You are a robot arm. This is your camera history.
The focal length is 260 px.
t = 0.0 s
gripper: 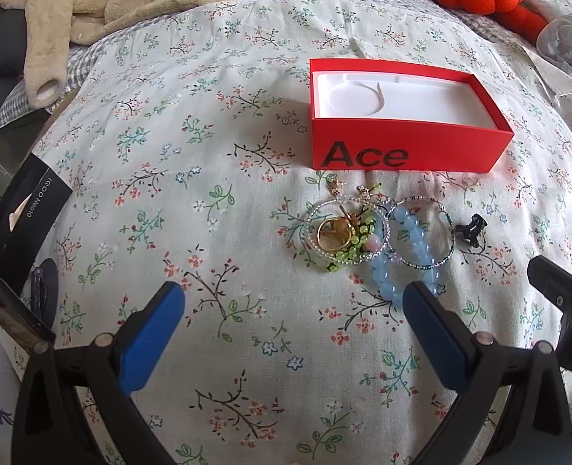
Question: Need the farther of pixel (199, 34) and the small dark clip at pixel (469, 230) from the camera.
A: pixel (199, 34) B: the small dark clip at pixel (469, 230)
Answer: A

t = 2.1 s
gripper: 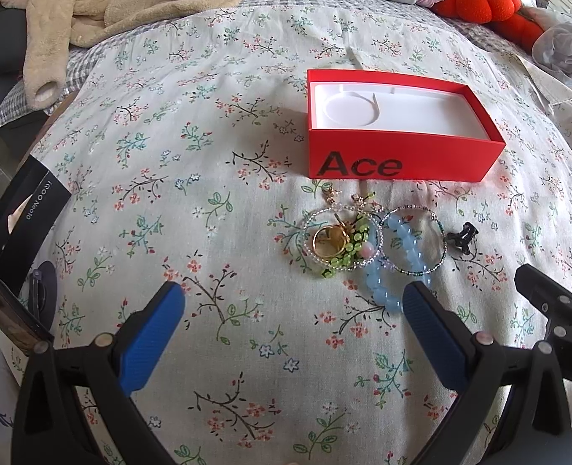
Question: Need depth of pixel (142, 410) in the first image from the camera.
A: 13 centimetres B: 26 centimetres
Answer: A

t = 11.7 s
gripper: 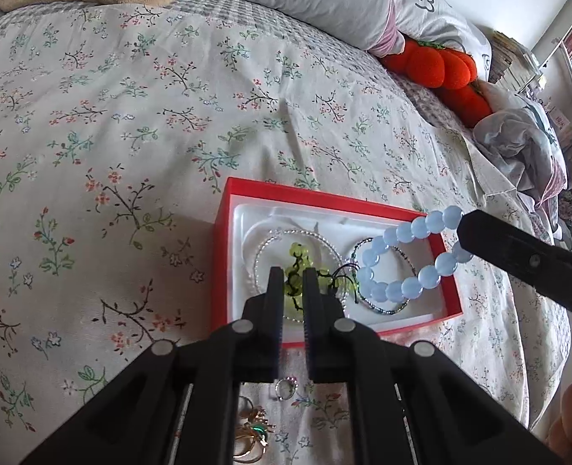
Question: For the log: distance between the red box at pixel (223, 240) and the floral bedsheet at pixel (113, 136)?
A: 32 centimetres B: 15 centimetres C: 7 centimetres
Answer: B

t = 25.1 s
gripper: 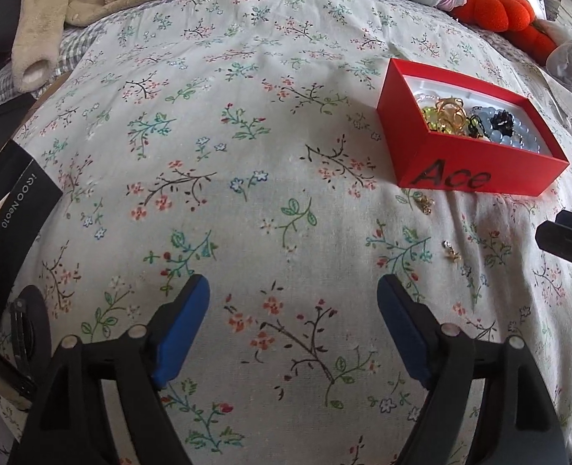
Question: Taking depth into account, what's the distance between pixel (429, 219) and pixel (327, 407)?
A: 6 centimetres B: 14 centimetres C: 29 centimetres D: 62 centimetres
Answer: B

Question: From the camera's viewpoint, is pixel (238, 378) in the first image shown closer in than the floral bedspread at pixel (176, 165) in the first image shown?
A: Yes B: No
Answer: A

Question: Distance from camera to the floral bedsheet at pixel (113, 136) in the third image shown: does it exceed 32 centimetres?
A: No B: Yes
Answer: A

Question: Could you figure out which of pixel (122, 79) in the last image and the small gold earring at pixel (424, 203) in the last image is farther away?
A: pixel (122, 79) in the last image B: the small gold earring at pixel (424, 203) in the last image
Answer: A

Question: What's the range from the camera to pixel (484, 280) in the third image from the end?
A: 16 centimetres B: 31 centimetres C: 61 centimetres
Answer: A

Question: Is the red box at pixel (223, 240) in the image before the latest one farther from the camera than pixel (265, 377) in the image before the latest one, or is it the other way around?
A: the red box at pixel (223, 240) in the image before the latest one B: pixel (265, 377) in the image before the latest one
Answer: A

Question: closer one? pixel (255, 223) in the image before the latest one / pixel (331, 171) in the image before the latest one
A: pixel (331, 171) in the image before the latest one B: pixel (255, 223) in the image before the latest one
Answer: B

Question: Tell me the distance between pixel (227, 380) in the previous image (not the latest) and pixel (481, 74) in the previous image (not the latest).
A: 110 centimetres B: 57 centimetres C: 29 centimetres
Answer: A

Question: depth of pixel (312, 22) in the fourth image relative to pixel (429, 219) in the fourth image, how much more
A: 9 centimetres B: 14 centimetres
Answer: B

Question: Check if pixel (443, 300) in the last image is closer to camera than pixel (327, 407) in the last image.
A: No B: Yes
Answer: A

